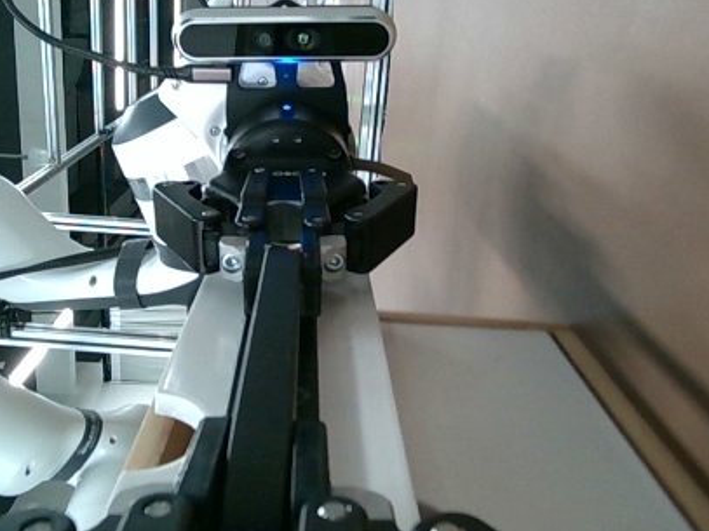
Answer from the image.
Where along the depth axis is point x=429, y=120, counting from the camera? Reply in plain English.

It's about 839 mm away.

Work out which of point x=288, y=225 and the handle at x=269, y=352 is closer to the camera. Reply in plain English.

The handle at x=269, y=352 is nearer the lens.

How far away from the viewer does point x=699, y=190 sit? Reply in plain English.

Point x=699, y=190 sits about 266 mm away.

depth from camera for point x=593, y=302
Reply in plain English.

Point x=593, y=302 sits about 361 mm away.

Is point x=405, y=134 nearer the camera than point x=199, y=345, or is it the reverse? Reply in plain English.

Point x=199, y=345 is closest.

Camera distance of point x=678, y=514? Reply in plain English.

Maybe 239 mm.

